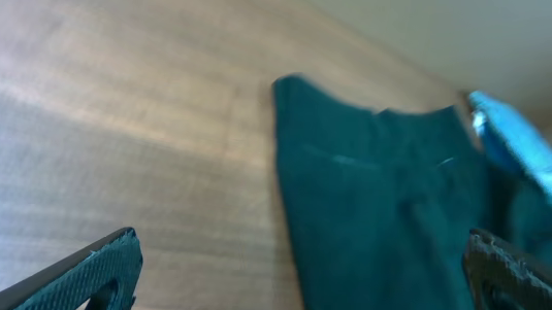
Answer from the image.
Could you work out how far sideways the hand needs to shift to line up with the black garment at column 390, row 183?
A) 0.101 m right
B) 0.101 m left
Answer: A
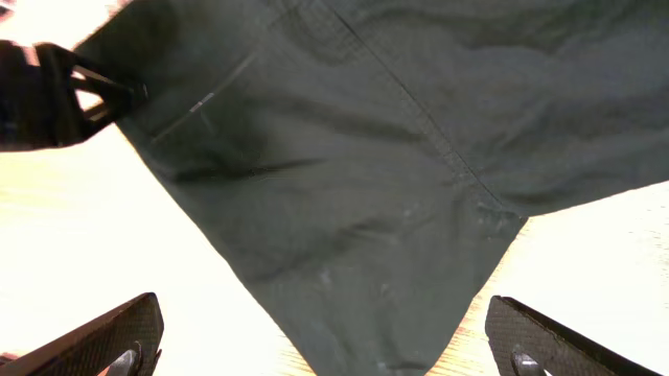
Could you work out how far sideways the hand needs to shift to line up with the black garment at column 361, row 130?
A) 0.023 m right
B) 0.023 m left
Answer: A
